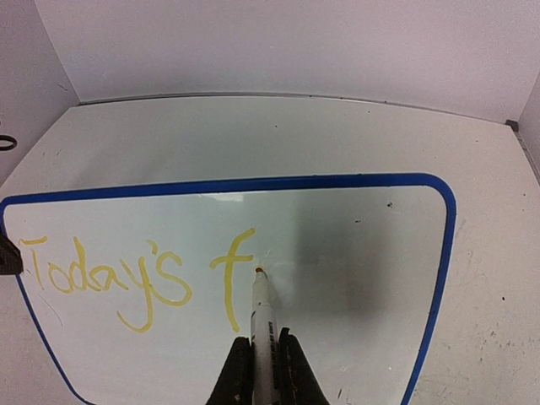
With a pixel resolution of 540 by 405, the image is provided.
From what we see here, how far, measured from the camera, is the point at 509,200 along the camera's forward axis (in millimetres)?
322

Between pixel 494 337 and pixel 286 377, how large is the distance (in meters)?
0.301

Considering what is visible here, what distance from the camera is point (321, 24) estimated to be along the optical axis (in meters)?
0.442

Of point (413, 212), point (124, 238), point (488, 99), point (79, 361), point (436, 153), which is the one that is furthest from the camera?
point (488, 99)

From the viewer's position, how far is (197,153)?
0.463 m

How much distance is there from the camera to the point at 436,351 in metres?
0.229

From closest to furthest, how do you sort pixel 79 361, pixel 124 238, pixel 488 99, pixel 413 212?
pixel 413 212 → pixel 124 238 → pixel 79 361 → pixel 488 99

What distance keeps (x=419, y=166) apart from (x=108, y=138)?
0.582m

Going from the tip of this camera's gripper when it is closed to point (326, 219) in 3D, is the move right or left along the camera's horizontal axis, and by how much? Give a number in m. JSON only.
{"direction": "right", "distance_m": 0.026}

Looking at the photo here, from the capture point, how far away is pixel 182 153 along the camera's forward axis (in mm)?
467

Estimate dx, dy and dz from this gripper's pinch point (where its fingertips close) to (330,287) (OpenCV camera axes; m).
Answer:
(0.032, -0.009, 0.048)

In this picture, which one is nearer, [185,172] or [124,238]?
[124,238]

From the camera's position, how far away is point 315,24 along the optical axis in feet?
1.468

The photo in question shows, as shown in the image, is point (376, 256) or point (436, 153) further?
point (436, 153)

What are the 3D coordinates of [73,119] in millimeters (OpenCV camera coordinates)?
(-511, -227, 648)

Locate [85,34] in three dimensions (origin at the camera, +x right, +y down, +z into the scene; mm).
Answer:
(-453, -431, 558)

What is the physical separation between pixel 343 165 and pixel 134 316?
0.334m

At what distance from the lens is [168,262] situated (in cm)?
14.7

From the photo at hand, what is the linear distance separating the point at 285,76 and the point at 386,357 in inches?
21.07

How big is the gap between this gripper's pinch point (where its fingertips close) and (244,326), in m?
0.064

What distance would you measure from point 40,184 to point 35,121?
29.4 centimetres

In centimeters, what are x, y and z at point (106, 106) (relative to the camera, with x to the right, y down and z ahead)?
(-40.4, -25.0, 64.8)

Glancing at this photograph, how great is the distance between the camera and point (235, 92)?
24.31 inches

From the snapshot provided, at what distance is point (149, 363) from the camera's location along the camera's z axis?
17.3 cm

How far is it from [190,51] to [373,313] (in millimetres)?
605

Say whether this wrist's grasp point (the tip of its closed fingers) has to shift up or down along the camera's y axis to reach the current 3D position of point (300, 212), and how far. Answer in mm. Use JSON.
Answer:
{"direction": "up", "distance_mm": 47}

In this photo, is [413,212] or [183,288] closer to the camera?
[413,212]
